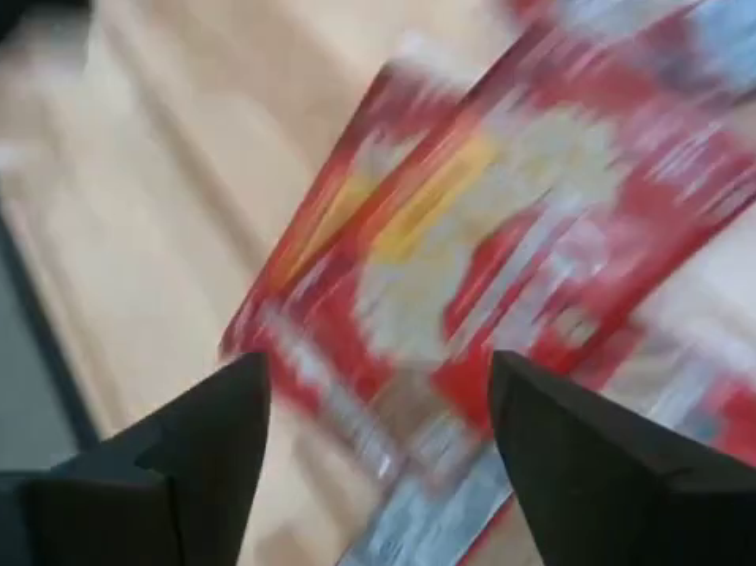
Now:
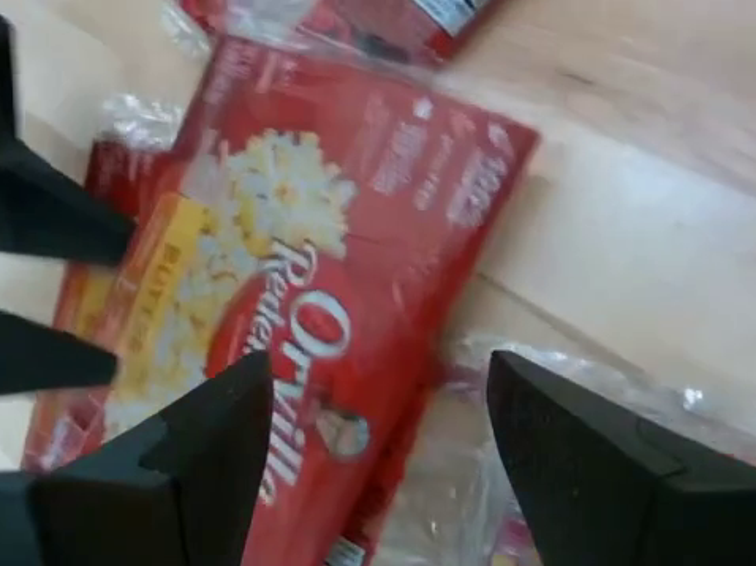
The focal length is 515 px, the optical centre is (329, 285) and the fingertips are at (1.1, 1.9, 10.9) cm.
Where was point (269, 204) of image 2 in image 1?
[557, 160]
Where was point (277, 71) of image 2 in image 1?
[587, 68]
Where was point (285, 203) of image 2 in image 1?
[571, 164]
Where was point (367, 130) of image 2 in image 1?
[654, 136]
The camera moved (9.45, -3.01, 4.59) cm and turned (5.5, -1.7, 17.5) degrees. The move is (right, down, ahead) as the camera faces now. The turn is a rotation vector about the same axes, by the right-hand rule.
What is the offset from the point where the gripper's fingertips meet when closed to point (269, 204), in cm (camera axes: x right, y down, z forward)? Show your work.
Match in image 1: (557, 160)
Lens distortion: small
With the camera's turn undone = (557, 160) rotated by (-5.5, 1.7, -17.5) degrees = (529, 146)
Parallax in x = 529 - 269 = 260 px
Pixels from centre = 529 - 329 = 200 px
Depth = (focal length * move right - pixels from centre * move ahead) / parallax = (515 * 9.45 - 200 * 4.59) / 260 = (4866.75 - 918) / 260 = 3948.75 / 260 = 15.2 cm
Right of the camera = (x - centre x) * depth / focal length = (269 - 329) * 15.2 / 515 = -1.8 cm
Down from the camera = (y - centre y) * depth / focal length = (204 - 285) * 15.2 / 515 = -2.4 cm
From the fingertips = (right, down, depth) - fingertips = (-1.8, -2.4, 15.2) - (1.1, 1.9, 10.9) = (-2.9, -4.3, 4.3) cm
If I closed now, would that point be between the fingertips? no
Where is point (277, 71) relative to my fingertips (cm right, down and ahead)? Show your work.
Match in image 1: (587, 68)
Lens distortion: small
With the camera's turn undone = (587, 68) rotated by (-5.5, 1.7, -17.5) degrees = (527, 54)
Parallax in x = 527 - 277 = 250 px
Pixels from centre = 527 - 329 = 198 px
Depth = (focal length * move right - pixels from centre * move ahead) / parallax = (515 * 9.45 - 198 * 4.59) / 250 = (4866.75 - 908.82) / 250 = 3957.93 / 250 = 15.8 cm
Right of the camera = (x - centre x) * depth / focal length = (277 - 329) * 15.8 / 515 = -1.6 cm
Down from the camera = (y - centre y) * depth / focal length = (71 - 285) * 15.8 / 515 = -6.6 cm
From the fingertips = (right, down, depth) - fingertips = (-1.6, -6.6, 15.8) - (1.1, 1.9, 10.9) = (-2.7, -8.5, 4.9) cm
If I closed now, would that point be between the fingertips? no
